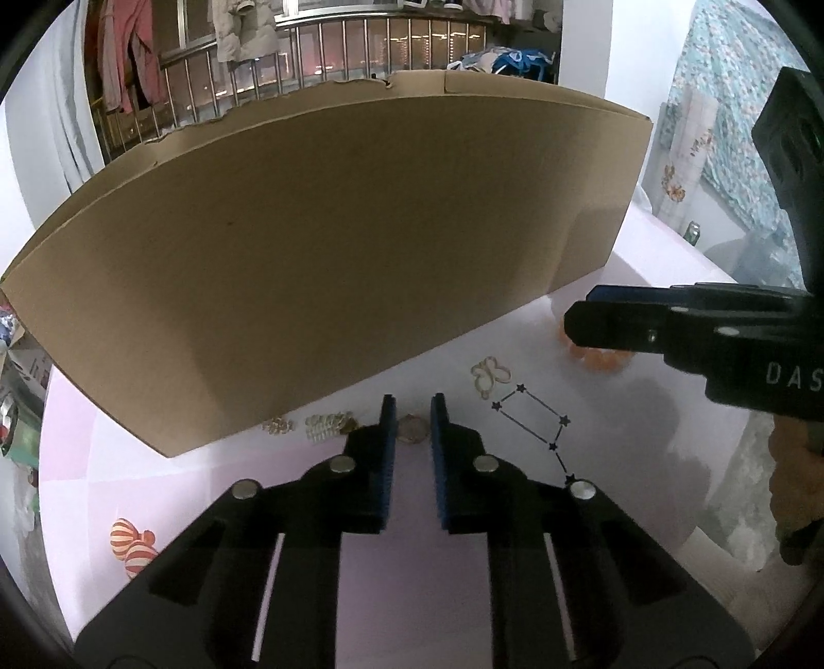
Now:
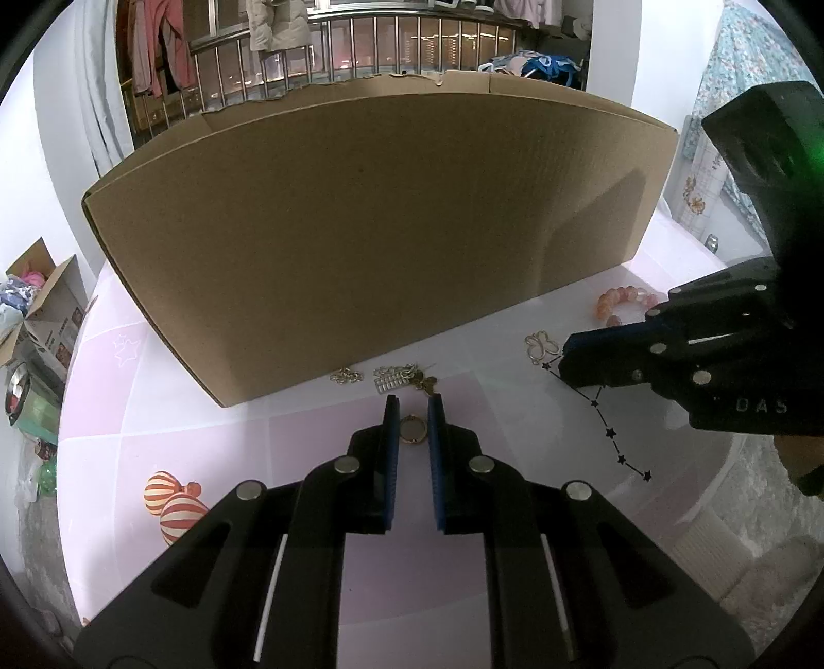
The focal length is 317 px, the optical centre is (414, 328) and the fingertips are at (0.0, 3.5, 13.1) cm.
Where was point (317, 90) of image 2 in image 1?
[260, 107]
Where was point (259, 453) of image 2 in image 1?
[201, 501]
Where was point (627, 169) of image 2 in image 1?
[598, 162]
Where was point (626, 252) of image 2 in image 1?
[599, 256]
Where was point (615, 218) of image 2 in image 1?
[587, 217]
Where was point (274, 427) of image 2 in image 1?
[214, 476]
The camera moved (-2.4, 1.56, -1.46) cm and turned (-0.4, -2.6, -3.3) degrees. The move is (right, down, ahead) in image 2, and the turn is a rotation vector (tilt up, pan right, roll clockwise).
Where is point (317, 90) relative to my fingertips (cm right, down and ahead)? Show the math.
Same point in image 1: (260, 107)
Lens distortion: too large to triangulate
Estimated depth: about 20.4 cm
Right of the camera: about -8.3 cm
Down from the camera: about -20.2 cm
Offset = (right, down, depth) - fingertips = (-8.3, -20.2, 20.4) - (0.0, 3.5, 13.1) = (-8.3, -23.7, 7.3) cm
Would the fingertips close on that exact spot? no
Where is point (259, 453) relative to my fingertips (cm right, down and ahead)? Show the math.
Same point in image 1: (201, 501)
Lens distortion: too large to triangulate
Estimated depth: about 11.5 cm
Right of the camera: about -6.6 cm
Down from the camera: about 5.3 cm
Offset = (right, down, depth) - fingertips = (-6.6, 5.3, 11.5) - (0.0, 3.5, 13.1) = (-6.6, 1.8, -1.6) cm
Would the fingertips close on that exact spot? no
